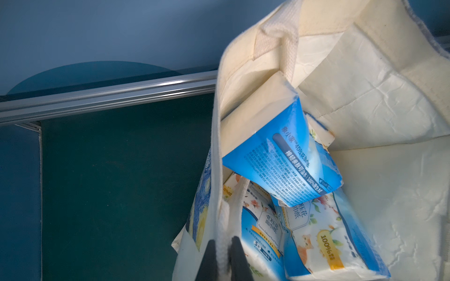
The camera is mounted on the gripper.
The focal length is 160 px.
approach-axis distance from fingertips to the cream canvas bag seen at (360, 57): 4.3 in
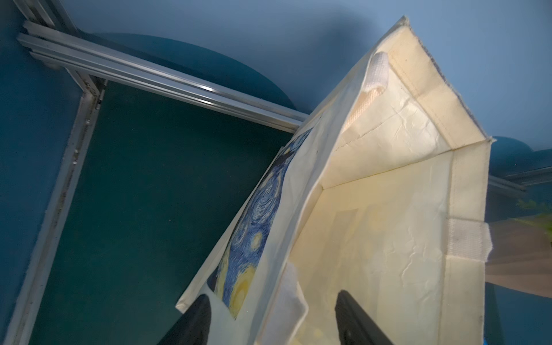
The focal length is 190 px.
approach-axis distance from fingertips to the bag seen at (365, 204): 8.1 in
